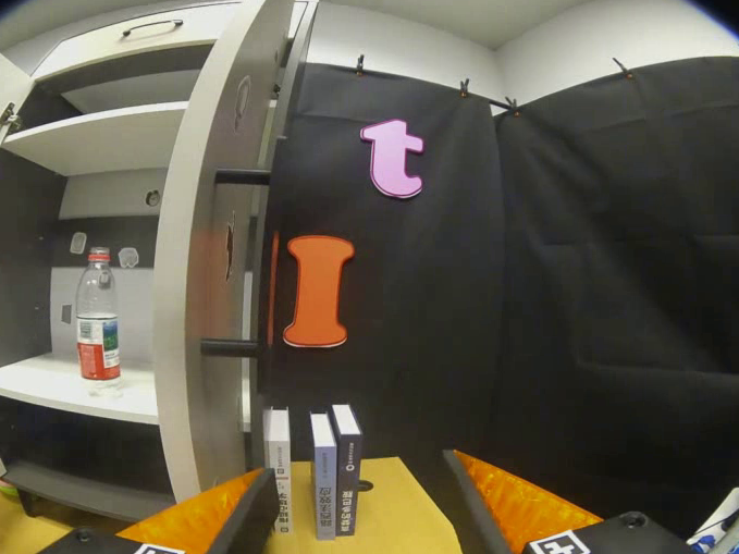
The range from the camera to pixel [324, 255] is 92.1 centimetres.
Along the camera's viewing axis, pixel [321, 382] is 88.7 centimetres out.
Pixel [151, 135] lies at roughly 47.8 centimetres from the camera.
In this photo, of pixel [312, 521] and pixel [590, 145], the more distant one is pixel [590, 145].
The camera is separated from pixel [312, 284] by 90.0 centimetres.
